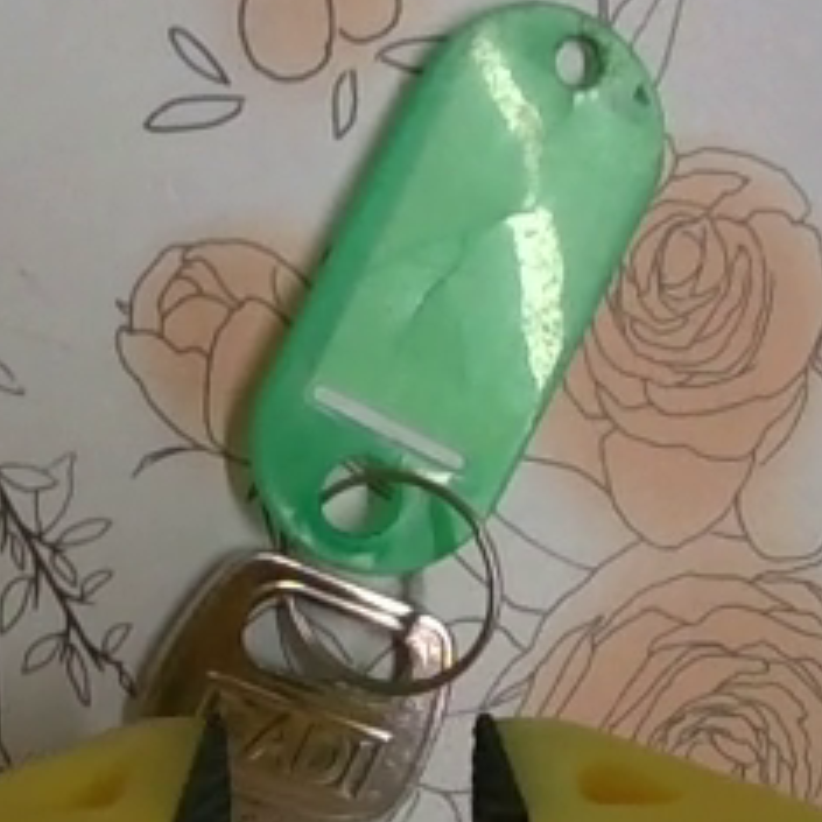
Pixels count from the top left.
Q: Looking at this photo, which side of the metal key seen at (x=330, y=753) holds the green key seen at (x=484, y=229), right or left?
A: Right
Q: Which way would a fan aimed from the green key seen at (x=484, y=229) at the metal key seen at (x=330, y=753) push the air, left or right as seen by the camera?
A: Left
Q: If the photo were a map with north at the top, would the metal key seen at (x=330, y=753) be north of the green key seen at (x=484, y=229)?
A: No
